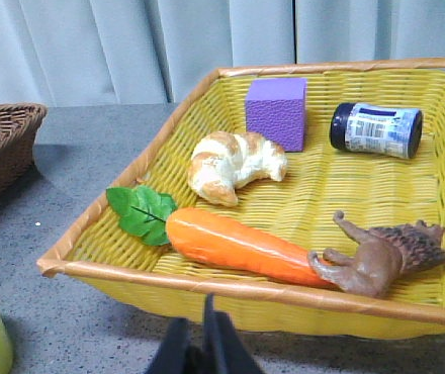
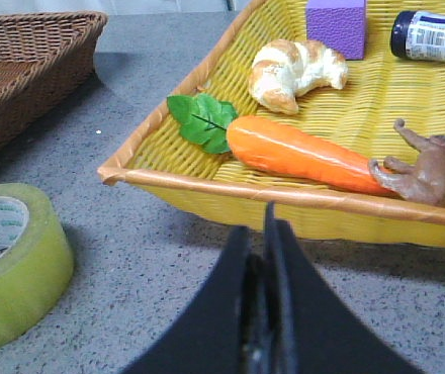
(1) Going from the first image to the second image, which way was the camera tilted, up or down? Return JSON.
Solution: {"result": "down"}
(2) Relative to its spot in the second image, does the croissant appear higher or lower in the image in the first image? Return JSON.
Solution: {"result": "lower"}
